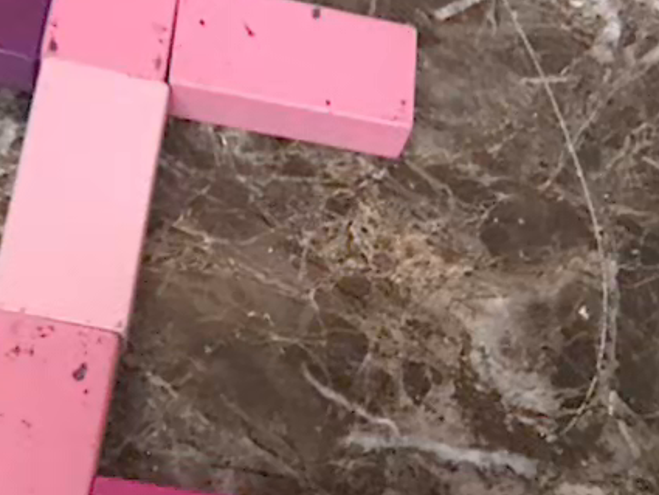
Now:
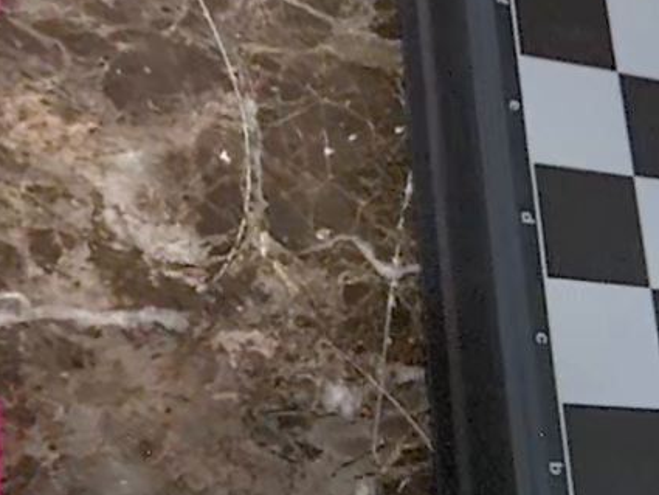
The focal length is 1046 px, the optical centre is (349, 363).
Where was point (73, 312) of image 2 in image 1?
[435, 445]
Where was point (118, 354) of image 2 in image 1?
[470, 491]
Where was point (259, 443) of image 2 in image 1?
out of view
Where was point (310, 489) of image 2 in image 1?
out of view
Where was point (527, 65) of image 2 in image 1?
out of view
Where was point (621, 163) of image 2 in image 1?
out of view
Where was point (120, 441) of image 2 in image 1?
out of view
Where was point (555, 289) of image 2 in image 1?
out of view
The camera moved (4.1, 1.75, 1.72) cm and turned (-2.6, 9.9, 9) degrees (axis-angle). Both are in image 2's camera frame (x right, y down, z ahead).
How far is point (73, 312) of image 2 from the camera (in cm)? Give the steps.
In image 1: (435, 445)
Lens distortion: small
Without the rotation = (435, 445) rotated by (2.6, -9.9, -9) degrees = (263, 397)
Disparity in x = 263 − 73 = 190 px
Pixels from centre = 263 − 349 = -86 px
Depth = (focal length × move right − pixels from centre × move ahead) / disparity = (1046 × 4.1 − (-86) × 1.72) / 190 = (4288.6 − (-147.92)) / 190 = 4436.52 / 190 = 23.4 cm
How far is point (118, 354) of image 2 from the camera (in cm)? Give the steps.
In image 1: (470, 491)
Lens distortion: small, but non-square pixels can throw off triangulation
Depth ≈ 23.5 cm
